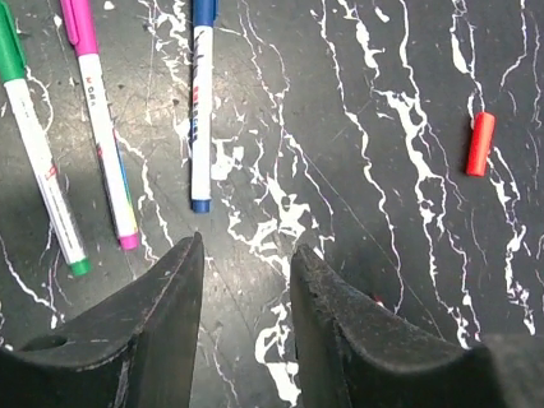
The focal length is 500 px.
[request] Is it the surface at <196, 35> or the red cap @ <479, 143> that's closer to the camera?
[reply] The surface at <196, 35>.
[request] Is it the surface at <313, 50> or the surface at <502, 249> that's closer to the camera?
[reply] The surface at <313, 50>.
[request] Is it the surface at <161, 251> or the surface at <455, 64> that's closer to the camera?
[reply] The surface at <161, 251>.
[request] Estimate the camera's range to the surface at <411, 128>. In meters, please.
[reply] Approx. 0.326 metres.
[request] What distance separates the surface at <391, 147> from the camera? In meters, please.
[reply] Approx. 0.321 metres.
